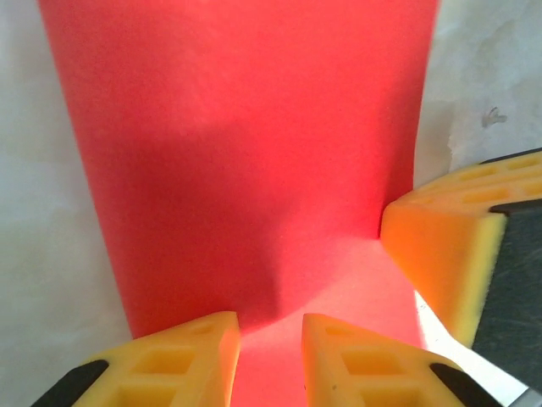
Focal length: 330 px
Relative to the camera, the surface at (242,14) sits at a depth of 7 cm.
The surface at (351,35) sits 8 cm from the camera.
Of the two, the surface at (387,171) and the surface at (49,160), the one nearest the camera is the surface at (49,160).
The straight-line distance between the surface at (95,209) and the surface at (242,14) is 5 cm.
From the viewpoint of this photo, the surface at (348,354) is 7 cm away.
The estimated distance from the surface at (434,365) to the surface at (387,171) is 6 cm.
